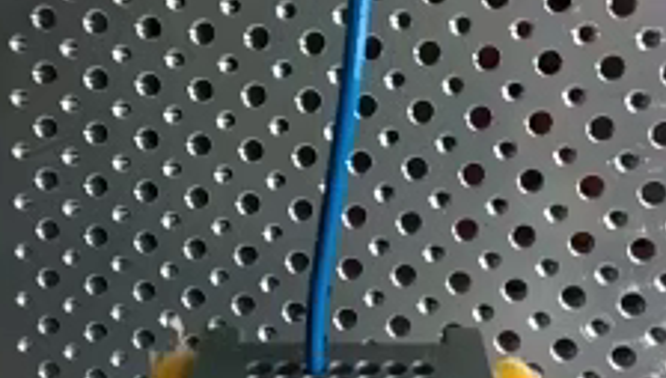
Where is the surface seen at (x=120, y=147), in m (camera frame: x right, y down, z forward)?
(-0.079, -0.015, 0.336)

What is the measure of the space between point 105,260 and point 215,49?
93 millimetres

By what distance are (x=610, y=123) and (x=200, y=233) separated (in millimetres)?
152

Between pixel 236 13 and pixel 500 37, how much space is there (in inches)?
3.65

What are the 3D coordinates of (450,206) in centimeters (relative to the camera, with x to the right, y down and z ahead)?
(4.2, 0.6, 31.8)

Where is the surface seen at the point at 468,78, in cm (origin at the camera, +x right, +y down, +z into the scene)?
(4.6, -3.7, 30.8)

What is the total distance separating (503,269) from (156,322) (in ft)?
0.45

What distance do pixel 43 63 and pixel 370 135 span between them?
0.408 feet

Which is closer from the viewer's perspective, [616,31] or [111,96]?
[616,31]

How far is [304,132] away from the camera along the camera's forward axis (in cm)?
32.2

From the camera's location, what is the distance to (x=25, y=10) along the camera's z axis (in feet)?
1.09

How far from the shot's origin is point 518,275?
0.32 metres

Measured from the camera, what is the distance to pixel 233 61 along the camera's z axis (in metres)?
0.33

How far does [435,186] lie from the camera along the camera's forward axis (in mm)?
317

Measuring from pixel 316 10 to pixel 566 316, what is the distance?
0.456 ft

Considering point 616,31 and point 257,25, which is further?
point 257,25

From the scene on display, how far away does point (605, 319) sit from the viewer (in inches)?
12.44

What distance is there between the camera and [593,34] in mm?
301

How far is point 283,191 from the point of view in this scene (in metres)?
0.33

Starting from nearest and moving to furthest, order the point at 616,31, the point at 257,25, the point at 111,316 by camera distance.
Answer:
the point at 616,31 → the point at 257,25 → the point at 111,316

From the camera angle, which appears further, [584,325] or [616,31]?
[584,325]

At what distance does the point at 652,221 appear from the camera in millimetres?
306

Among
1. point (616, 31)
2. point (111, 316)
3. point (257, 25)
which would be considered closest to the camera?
point (616, 31)
